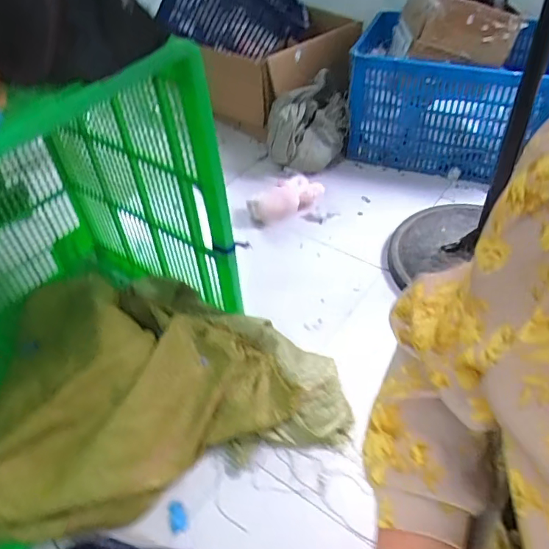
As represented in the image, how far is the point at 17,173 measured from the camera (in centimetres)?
110.3

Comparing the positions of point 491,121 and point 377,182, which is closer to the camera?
point 491,121

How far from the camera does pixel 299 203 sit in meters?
1.45

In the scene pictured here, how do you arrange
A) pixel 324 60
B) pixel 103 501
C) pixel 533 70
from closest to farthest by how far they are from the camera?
1. pixel 103 501
2. pixel 533 70
3. pixel 324 60

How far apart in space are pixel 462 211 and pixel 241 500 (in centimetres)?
96.9

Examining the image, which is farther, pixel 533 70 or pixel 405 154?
pixel 405 154

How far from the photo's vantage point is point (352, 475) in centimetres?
89.1

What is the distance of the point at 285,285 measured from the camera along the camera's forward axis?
1415 mm

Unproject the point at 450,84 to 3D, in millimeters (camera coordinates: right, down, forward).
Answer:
(501, -541, 1362)

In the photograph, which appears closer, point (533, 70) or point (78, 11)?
point (78, 11)

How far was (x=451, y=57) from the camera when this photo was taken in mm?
1345

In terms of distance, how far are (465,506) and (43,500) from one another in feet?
2.41

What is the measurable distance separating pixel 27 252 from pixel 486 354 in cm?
121.1

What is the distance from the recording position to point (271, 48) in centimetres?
174.3

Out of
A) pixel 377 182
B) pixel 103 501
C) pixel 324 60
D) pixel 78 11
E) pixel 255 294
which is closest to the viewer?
pixel 78 11

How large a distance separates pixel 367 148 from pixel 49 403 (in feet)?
4.08

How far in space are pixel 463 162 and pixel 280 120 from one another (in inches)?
23.86

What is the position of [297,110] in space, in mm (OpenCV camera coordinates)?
(76, -536, 1564)

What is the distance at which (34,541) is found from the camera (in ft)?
2.70

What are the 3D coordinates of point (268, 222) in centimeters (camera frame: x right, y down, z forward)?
(-1.9, -16.0, 147.5)

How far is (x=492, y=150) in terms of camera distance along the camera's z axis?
150.1 centimetres

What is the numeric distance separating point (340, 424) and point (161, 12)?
1.79 metres

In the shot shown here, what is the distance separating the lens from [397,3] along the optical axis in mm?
1519
